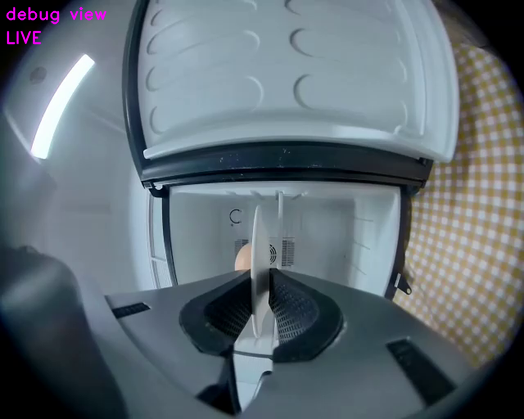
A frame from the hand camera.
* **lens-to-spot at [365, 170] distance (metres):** 0.111
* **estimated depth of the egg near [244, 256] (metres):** 0.135
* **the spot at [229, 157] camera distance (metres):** 0.121
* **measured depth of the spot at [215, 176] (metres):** 0.141
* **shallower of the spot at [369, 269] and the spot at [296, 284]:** spot at [296, 284]
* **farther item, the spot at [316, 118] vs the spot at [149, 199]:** spot at [149, 199]
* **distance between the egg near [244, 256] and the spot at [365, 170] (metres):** 0.168
